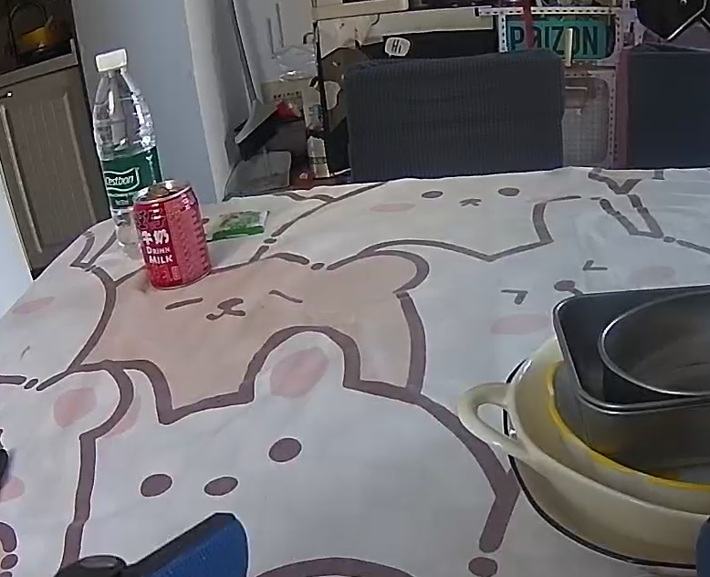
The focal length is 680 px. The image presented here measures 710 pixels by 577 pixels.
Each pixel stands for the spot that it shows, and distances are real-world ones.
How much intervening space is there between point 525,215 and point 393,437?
37.7 cm

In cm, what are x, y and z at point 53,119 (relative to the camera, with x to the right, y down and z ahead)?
(-118.2, -66.7, 241.3)

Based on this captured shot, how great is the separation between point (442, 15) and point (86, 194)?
1.493 meters

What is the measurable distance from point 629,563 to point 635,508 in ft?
0.193

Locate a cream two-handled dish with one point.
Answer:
[502, 417]

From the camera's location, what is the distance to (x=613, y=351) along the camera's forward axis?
0.313m

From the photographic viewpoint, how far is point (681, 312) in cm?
33.5

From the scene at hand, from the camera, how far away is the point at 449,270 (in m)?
0.616

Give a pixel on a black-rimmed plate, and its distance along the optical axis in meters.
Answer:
[657,554], 0.257 meters

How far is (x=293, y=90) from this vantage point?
105.42 inches

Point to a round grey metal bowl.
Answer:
(694, 344)

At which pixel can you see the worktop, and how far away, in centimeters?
(383, 335), 53.0 centimeters

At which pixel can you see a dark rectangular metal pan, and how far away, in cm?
(703, 417), 26.0 cm

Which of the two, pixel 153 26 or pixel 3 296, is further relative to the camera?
pixel 153 26

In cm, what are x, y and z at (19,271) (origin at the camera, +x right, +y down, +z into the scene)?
(-73.7, -5.3, 136.7)

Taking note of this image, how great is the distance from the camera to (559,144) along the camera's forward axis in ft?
3.966

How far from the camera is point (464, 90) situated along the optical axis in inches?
45.95

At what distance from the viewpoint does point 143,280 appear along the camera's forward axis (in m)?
0.691

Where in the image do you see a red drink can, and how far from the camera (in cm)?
(171, 236), 64.7 cm

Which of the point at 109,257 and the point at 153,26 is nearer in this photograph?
the point at 109,257

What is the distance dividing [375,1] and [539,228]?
181.2cm

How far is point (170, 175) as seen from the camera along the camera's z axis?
2.462m

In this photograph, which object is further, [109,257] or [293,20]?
[293,20]
